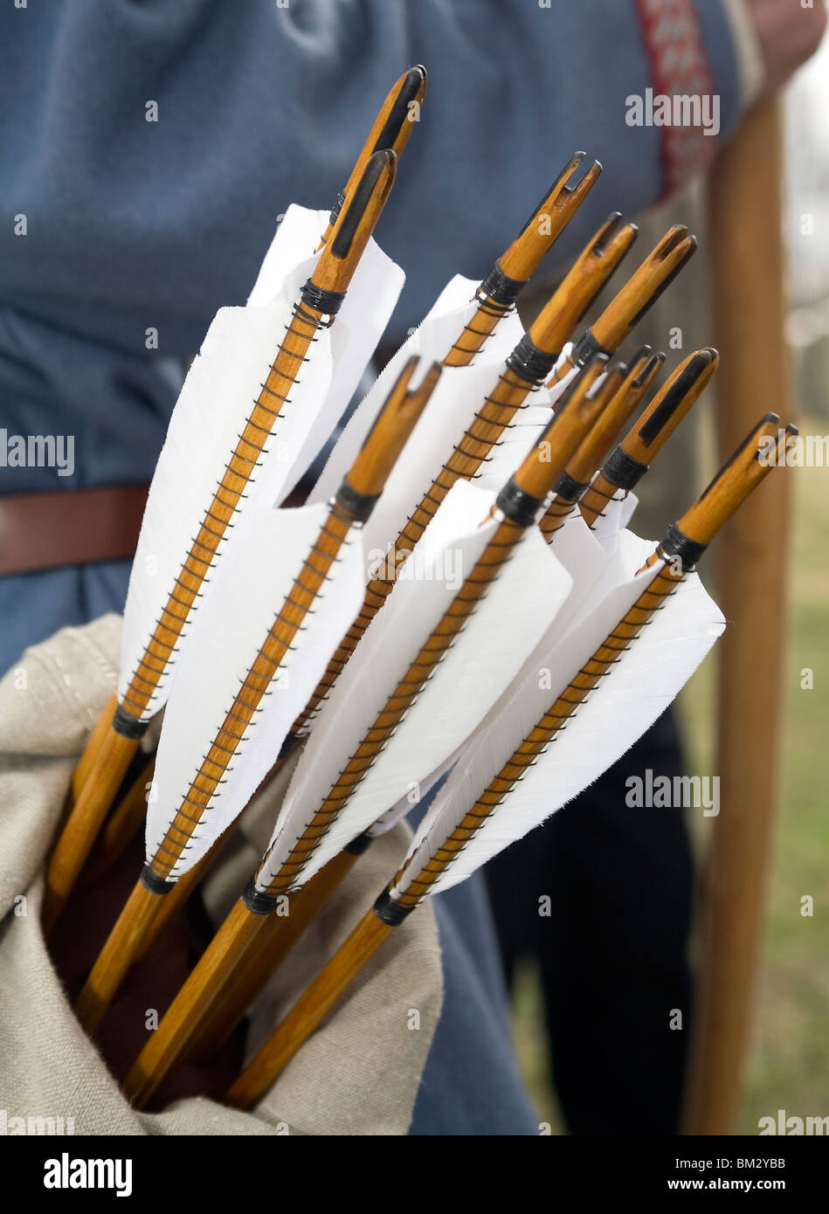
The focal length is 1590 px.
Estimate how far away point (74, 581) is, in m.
0.602
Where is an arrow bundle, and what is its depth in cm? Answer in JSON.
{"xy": [386, 593], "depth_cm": 44.4}
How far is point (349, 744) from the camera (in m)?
0.437
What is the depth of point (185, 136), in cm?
58.1
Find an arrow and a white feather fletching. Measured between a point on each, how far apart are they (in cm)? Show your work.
Arrow: pixel (206, 534), depth ≈ 44.3 cm
White feather fletching: pixel (231, 407), depth ≈ 44.3 cm
Offset in the image plane ≈ 3.6 cm
Depth offset = 44.3 - 44.3 = 0.0 cm
Distance = sqrt(offset in the image plane^2 + depth offset^2) = sqrt(3.6^2 + 0.0^2) = 3.6 cm
